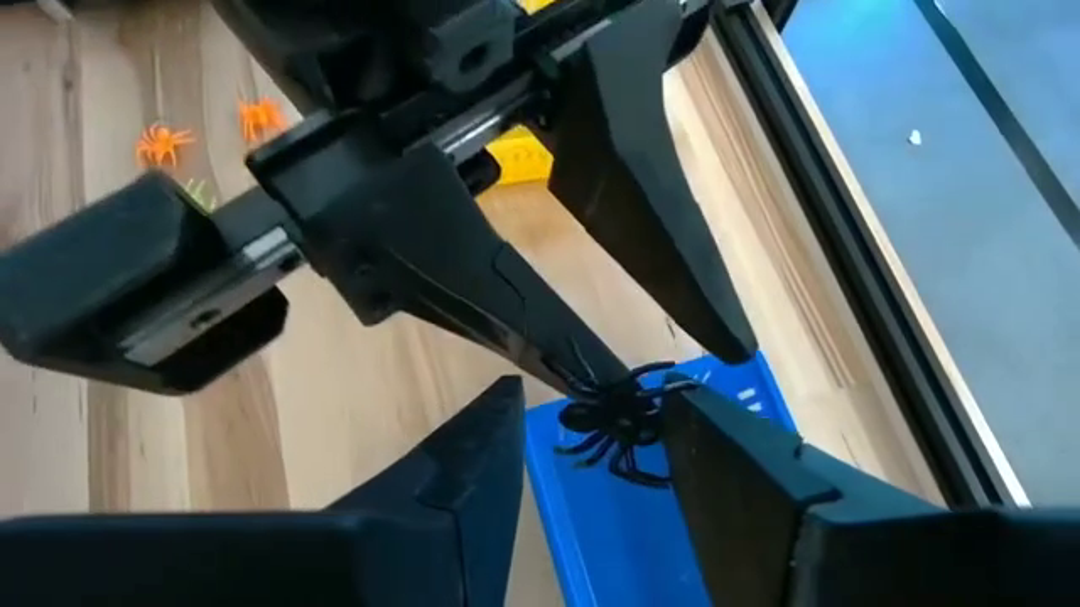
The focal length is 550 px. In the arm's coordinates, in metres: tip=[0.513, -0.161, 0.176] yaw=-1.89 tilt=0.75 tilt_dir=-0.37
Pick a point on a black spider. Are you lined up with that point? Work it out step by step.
Black spider: pixel (616, 427)
Where the gripper would land if lowered vertically: (601, 404)
Gap right in the picture ~ 0.004 m
Gap up in the picture ~ -0.004 m
Picture right, in the arm's axes = (cos(yaw), sin(yaw)) = (cos(-1.89), sin(-1.89)) = (-0.314, -0.949)
Picture up, in the arm's axes = (-sin(yaw), cos(yaw)) = (0.949, -0.314)
Move = gap right * picture right + gap up * picture up = 0.004 * (-0.314, -0.949) + (-0.004) * (0.949, -0.314) = (-0.005, -0.003) m
New position = tip + move = (0.513, -0.161) + (-0.005, -0.003) = (0.508, -0.164) m
Length of the move = sqrt((-0.005)**2 + (-0.003)**2) = 0.006 m
Lined up (within 0.02 m)? 0.006 < 0.02, so yes
